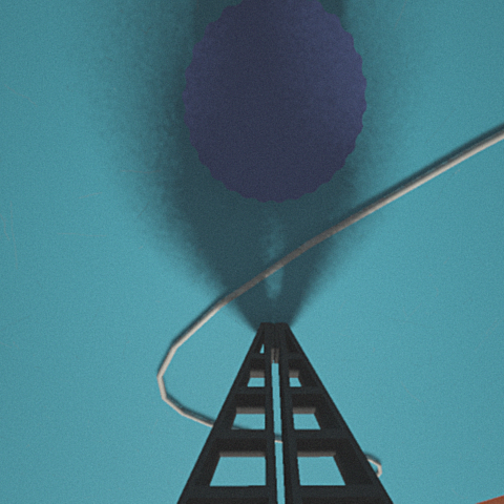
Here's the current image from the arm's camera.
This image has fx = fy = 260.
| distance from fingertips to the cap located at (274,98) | 110 millimeters |
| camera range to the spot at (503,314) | 151 millimeters |
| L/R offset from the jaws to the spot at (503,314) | right 133 millimeters |
